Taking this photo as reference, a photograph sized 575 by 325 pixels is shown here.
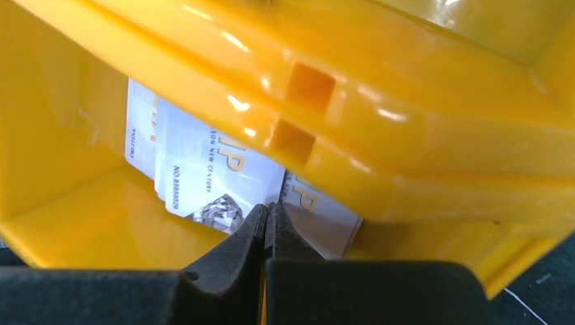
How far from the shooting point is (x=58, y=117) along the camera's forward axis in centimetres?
14.2

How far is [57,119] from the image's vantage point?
14.2 centimetres

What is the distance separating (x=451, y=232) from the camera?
0.096 meters

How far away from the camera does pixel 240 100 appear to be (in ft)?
0.209

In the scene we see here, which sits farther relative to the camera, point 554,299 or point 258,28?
point 554,299

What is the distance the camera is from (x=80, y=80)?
14.2 cm

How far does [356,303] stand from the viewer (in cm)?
3.1

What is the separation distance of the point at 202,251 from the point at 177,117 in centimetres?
6.3

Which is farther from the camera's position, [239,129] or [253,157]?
[253,157]

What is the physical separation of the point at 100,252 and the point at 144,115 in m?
0.064

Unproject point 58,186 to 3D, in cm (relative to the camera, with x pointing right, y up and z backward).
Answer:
(-10.4, -1.1, -16.0)

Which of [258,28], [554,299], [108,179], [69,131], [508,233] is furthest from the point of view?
[108,179]

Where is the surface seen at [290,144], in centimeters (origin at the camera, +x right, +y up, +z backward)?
(0.1, 0.3, -6.4)

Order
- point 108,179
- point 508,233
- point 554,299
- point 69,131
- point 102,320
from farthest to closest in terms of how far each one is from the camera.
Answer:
point 108,179
point 69,131
point 554,299
point 508,233
point 102,320

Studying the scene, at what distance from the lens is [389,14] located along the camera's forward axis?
0.105 metres

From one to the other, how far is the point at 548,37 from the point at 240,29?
3.27 inches

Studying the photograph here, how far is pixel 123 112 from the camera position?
16.7 cm

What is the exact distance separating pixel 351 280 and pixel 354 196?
0.095 ft

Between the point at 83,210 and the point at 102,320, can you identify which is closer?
the point at 102,320

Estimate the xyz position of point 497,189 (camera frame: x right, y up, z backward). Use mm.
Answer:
(38, -5, -63)

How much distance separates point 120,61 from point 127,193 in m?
0.116

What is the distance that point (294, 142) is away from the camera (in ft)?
0.209

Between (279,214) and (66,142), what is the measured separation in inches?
3.93
